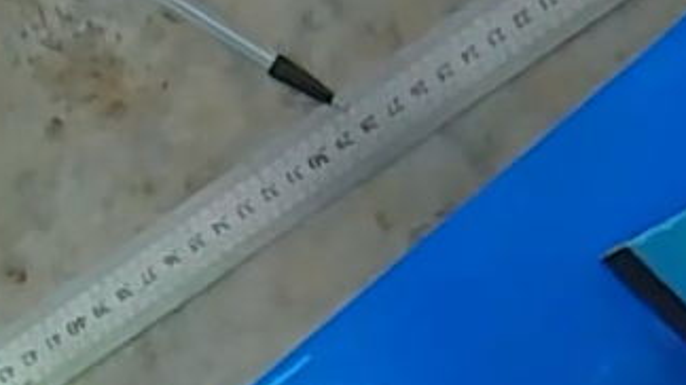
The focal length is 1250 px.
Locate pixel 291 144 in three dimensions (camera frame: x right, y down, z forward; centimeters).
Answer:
(-1.7, -1.6, 41.8)

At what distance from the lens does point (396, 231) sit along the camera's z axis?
1.373ft

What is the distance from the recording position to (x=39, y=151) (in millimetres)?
422

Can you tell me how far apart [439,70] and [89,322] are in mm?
145

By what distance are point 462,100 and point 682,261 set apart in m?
0.088

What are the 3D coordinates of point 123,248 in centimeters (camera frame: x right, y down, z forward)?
(-7.5, 1.9, 42.2)

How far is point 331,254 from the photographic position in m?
0.421

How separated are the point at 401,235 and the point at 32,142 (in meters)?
0.128

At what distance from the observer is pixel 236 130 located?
0.422 meters

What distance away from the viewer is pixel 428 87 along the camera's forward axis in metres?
0.416

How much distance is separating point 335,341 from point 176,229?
6.8cm

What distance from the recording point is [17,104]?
0.421m

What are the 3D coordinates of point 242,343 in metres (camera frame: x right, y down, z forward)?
(-0.034, 0.052, 0.423)

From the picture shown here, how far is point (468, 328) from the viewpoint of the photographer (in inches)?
17.49

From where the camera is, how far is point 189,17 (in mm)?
415

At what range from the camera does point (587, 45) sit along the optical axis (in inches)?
16.36
